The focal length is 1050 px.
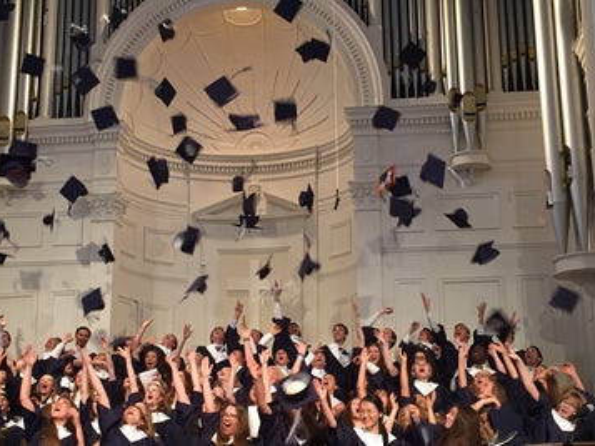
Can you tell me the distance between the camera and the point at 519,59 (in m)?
9.53

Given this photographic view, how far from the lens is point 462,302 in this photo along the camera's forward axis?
928 cm

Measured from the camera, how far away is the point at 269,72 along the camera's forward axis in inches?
430

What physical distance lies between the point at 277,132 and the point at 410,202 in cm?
223

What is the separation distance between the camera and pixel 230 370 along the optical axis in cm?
648

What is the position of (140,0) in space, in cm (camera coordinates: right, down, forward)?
(-154, -219, 1032)

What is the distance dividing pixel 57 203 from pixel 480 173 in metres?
3.98

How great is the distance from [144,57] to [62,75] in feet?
2.66

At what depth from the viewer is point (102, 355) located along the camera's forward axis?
7.40 meters

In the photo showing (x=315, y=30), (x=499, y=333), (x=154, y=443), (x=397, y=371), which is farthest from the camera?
(x=315, y=30)

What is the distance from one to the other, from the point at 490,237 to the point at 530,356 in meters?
2.17

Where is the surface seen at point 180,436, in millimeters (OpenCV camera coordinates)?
(-683, 1253, 6144)

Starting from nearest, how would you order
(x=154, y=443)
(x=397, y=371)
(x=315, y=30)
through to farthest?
(x=154, y=443) < (x=397, y=371) < (x=315, y=30)

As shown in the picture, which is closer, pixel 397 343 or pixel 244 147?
pixel 397 343

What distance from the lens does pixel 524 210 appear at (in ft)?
30.7

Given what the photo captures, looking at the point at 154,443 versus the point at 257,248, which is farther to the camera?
the point at 257,248

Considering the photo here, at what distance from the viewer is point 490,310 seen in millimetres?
9116

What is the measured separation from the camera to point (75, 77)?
10.0 meters

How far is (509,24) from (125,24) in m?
3.62

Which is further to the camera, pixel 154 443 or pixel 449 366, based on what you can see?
pixel 449 366

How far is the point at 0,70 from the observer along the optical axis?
10.1 metres

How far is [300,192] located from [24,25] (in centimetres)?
313

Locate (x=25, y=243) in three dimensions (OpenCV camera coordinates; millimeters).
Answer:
(-2573, 197, 9929)
